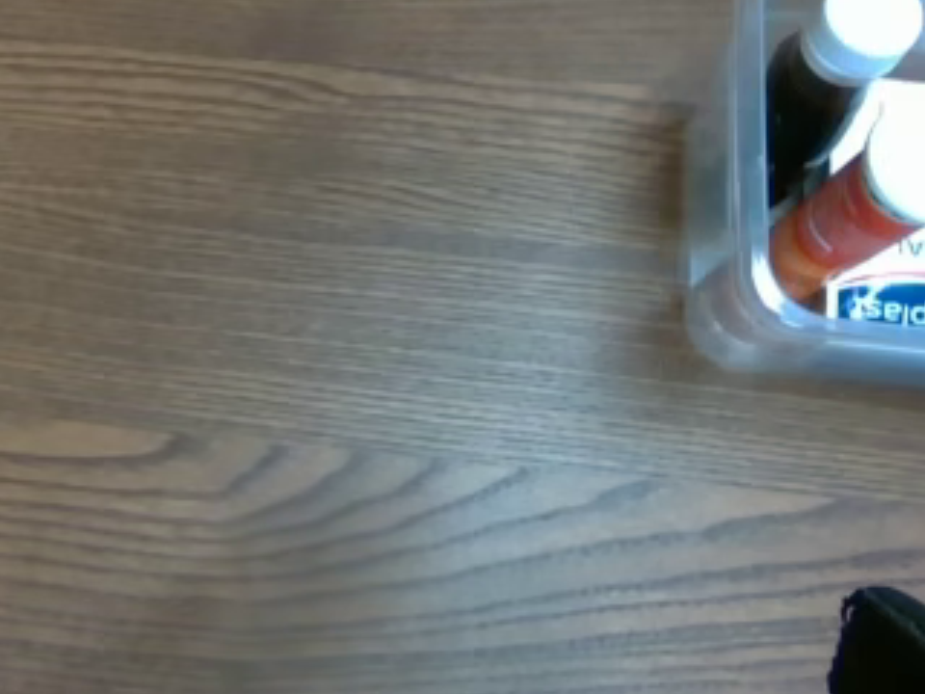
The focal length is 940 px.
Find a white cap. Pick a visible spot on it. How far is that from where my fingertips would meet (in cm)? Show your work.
Where the fingertips would meet: pixel (376, 621), depth ≈ 9.5 cm
White cap: pixel (859, 36), depth ≈ 27.6 cm
Forward = object depth - fingertip depth = 27.6 - 9.5 = 18.1 cm
Right of the fingertips ≈ 14.1 cm
Down from the fingertips ≈ -10.9 cm
Total distance = √(forward² + right² + down²) = √(18.1² + 14.1² + (-10.9)²) = 25.4 cm
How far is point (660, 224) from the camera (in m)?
0.382
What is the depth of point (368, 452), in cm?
35.9
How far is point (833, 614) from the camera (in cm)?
34.3
